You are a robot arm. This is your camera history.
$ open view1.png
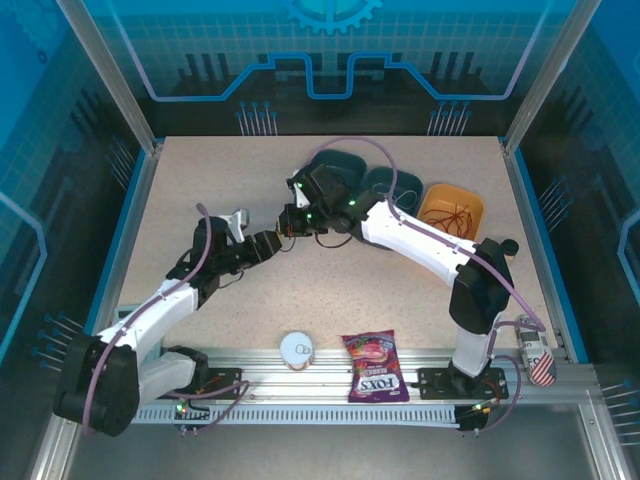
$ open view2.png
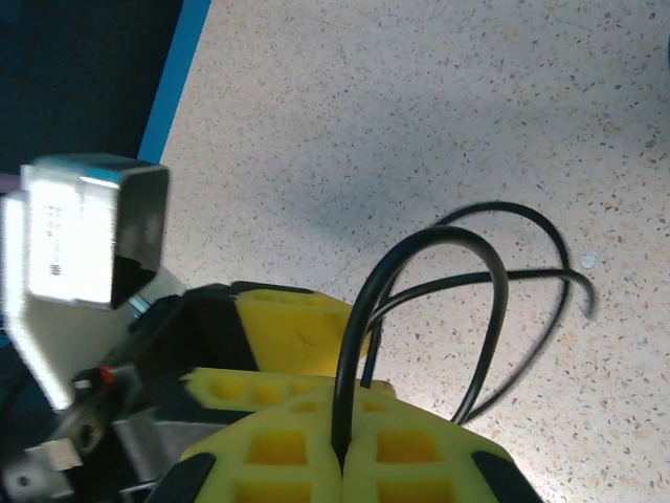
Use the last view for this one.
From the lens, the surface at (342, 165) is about 33.9 centimetres away.
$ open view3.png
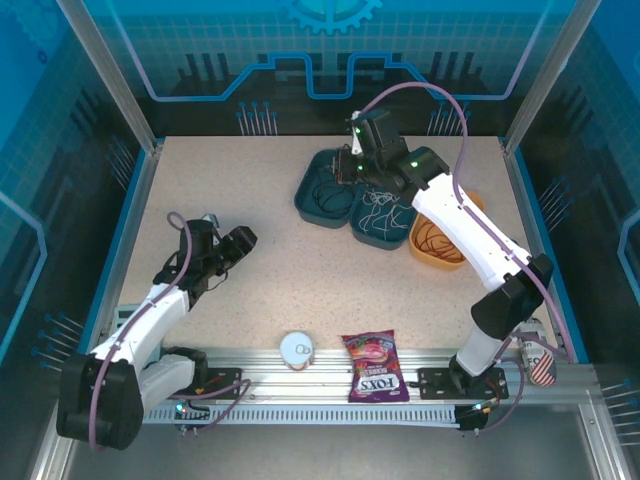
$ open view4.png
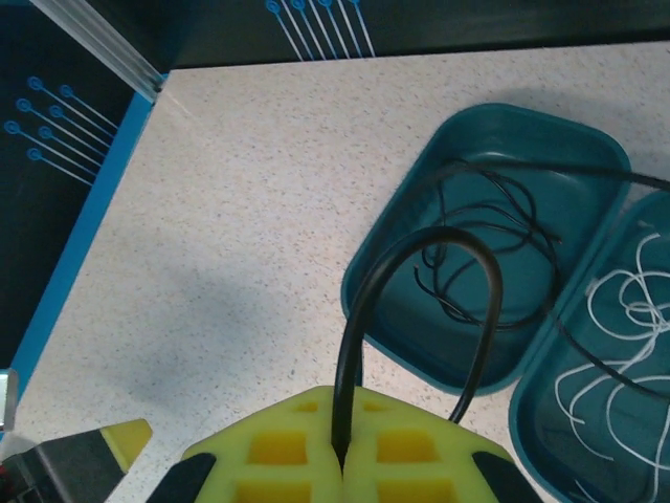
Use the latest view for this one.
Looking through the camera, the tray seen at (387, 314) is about 40.4 centimetres away.
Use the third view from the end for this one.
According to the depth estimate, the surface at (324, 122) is 35.5 centimetres from the camera.
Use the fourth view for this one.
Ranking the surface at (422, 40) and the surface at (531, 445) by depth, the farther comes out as the surface at (422, 40).
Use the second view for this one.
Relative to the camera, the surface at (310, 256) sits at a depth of 35.0 centimetres.
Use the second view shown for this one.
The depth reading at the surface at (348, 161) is 33.7 centimetres.
